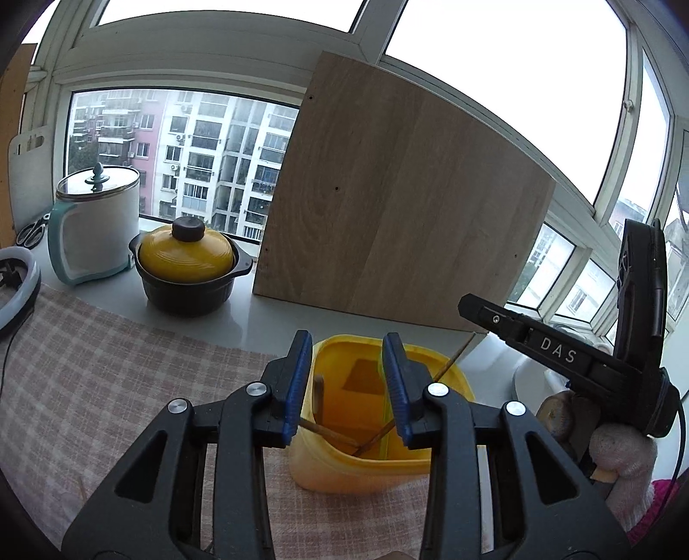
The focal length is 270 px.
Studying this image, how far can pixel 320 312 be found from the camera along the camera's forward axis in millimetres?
459

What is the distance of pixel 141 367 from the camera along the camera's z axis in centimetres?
23.4

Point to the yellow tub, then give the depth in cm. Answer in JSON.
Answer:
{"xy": [458, 374], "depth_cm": 21.6}

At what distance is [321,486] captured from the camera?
6.99 inches

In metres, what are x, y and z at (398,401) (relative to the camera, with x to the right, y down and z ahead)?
(0.018, 0.044, 0.080)

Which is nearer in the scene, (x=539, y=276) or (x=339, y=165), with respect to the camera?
(x=339, y=165)

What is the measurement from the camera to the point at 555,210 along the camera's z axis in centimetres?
50.9

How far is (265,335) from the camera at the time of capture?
14.44 inches

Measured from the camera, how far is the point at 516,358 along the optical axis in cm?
53.2

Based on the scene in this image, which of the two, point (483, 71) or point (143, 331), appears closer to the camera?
point (143, 331)

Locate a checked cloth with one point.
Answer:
(108, 366)

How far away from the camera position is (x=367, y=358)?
0.752 ft

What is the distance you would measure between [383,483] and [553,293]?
0.929m

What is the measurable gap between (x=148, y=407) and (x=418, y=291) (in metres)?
0.471

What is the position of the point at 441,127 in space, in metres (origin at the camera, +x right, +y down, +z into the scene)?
(0.156, -0.235, 0.365)

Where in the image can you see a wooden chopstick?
[319, 394]

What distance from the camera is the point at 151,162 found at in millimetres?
408

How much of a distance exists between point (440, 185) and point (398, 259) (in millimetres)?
149

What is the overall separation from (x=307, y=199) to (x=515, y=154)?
0.403 m

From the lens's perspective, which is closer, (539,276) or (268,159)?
(268,159)
